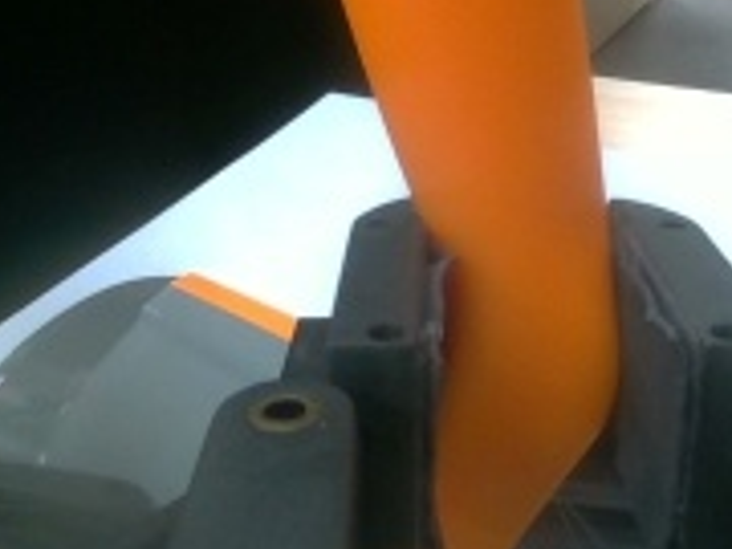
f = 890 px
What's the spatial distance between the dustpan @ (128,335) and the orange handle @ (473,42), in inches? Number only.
15.6

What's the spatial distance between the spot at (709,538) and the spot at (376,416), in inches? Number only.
1.3

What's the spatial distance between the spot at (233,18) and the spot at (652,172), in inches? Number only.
28.8

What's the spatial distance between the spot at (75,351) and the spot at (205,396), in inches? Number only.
3.2

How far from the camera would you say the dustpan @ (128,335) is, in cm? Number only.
45.4

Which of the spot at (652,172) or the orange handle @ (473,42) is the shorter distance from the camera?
orange handle @ (473,42)

